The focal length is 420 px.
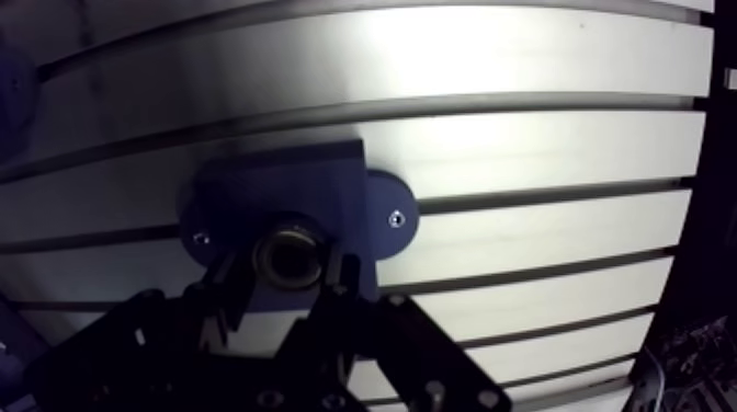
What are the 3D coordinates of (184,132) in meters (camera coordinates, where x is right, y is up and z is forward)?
(-0.087, 0.042, 0.189)

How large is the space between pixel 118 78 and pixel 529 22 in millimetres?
191

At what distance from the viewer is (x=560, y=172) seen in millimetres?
197

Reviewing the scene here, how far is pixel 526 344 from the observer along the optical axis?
25.4 centimetres

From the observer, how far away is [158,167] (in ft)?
0.624

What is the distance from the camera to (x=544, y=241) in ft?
0.710

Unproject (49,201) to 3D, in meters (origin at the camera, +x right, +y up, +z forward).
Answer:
(-0.184, 0.010, 0.196)

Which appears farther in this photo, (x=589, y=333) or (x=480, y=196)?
(x=589, y=333)

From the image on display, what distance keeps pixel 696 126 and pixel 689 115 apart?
0.011 metres

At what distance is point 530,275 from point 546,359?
8.0 cm

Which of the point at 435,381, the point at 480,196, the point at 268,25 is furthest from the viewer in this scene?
the point at 480,196

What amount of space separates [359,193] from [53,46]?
17.3cm

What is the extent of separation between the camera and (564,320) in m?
0.246

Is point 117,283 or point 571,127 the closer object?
point 571,127

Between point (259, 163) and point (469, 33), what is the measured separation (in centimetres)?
10.6

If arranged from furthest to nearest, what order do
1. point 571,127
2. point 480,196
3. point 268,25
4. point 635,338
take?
1. point 635,338
2. point 480,196
3. point 571,127
4. point 268,25

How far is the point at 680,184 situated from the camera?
0.683ft

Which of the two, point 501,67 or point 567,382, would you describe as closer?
point 501,67

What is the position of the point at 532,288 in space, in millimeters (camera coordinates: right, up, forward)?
(99, -42, 232)

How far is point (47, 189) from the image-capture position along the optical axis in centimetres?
19.2

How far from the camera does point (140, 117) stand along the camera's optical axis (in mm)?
177

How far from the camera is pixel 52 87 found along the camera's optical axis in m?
0.165

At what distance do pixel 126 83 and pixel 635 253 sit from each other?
1.007ft
